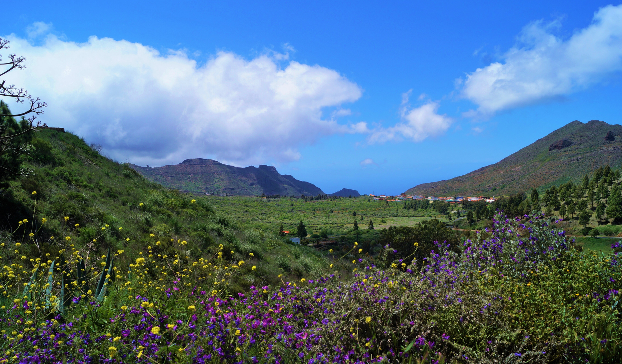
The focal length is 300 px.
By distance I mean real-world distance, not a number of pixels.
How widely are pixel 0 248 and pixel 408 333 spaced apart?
7238mm

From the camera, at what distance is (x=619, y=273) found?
4100 millimetres

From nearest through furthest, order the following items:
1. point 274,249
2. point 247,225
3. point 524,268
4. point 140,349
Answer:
point 140,349 → point 524,268 → point 274,249 → point 247,225

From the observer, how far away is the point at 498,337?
2.84 meters

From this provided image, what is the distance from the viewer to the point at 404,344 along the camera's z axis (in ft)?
10.1

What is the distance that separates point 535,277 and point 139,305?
5.49 metres

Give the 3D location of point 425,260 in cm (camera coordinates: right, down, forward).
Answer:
(217, 148, 564)

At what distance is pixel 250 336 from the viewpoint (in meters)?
2.93

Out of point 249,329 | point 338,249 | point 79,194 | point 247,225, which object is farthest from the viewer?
point 338,249

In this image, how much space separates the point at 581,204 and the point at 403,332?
88397mm

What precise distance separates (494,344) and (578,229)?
8002 cm

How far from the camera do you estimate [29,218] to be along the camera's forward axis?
7464 millimetres

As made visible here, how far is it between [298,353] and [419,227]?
23028 mm

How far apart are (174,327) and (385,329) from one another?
198 cm

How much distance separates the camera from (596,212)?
66.8m

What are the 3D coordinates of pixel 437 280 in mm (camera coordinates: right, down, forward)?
(1836, 1428, 4318)

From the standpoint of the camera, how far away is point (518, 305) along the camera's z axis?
3.46 metres

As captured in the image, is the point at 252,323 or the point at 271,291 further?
the point at 271,291

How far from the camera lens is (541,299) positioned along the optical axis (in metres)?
3.62

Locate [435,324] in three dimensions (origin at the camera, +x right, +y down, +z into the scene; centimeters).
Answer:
(134, 153, 319)

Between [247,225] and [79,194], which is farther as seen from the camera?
[247,225]

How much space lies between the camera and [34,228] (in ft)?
22.4

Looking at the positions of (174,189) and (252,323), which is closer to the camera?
(252,323)
